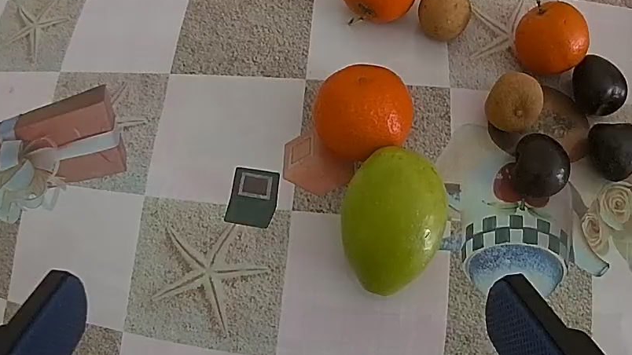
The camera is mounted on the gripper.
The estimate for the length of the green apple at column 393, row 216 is 0.052 meters.
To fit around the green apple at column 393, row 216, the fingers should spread 0.037 meters.
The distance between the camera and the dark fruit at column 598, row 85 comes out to 0.177 meters.
